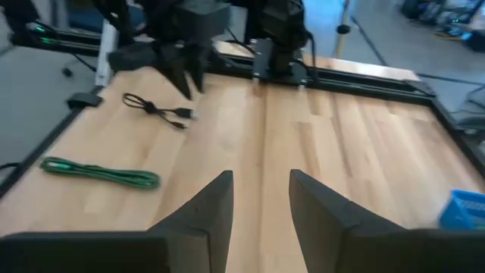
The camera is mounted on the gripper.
(1) If the end effector should aim straight at the blue basket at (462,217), what in-plane move is needed? Round it.
Solution: right: 27 centimeters and down: 14 centimeters
(2) What advance is still needed to bring the fingertips level with the blue basket? Round it.
Solution: 16 centimeters
